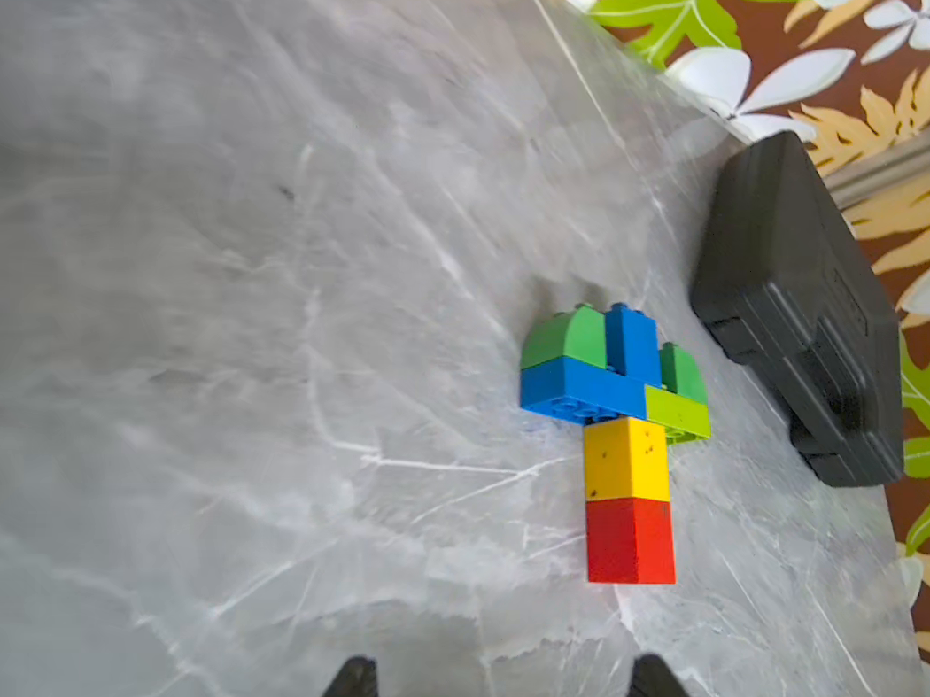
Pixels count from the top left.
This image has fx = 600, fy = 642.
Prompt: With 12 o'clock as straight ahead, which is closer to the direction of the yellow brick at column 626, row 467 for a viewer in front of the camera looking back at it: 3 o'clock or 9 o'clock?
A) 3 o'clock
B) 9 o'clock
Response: B

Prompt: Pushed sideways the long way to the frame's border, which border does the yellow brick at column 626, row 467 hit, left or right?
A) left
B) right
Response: A

